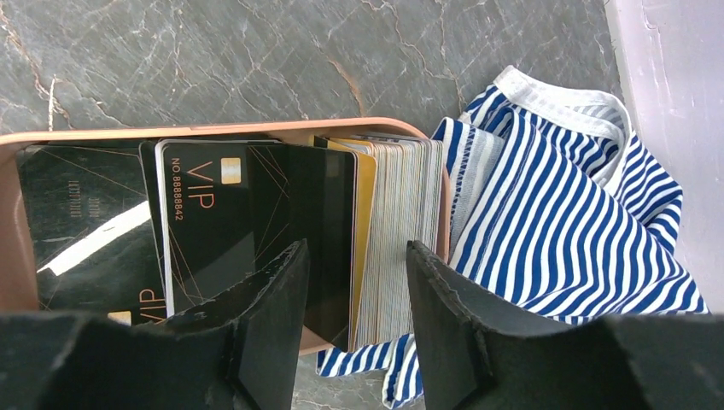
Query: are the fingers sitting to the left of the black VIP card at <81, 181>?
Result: No.
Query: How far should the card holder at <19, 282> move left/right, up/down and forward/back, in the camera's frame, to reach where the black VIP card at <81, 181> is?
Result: Right by 24 millimetres / up by 39 millimetres / forward by 0 millimetres.
